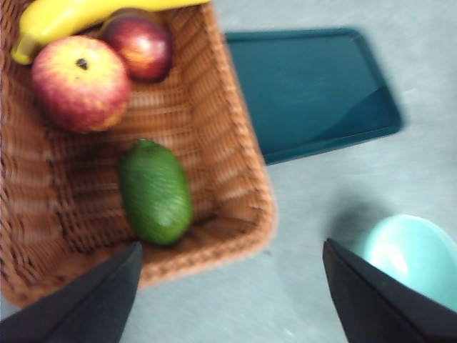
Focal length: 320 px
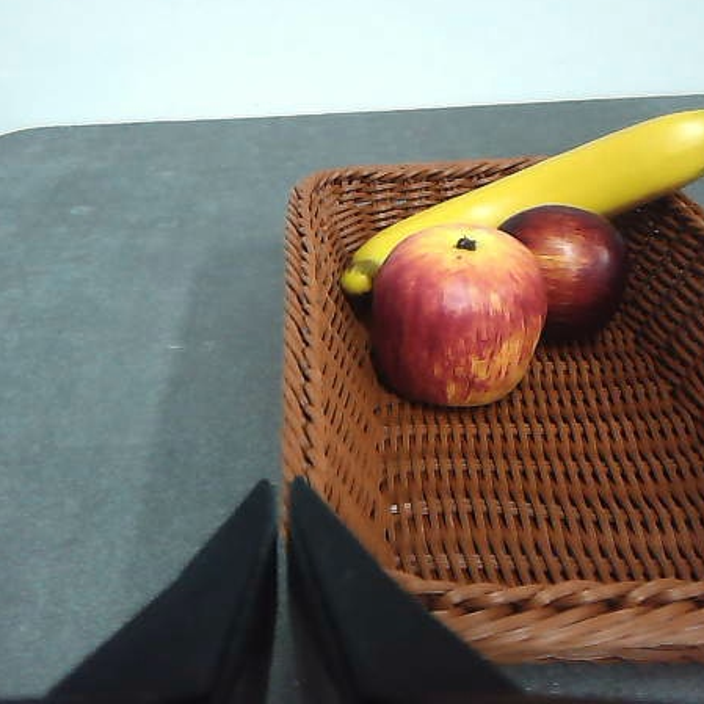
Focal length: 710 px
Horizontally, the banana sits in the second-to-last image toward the left.
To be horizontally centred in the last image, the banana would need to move left.
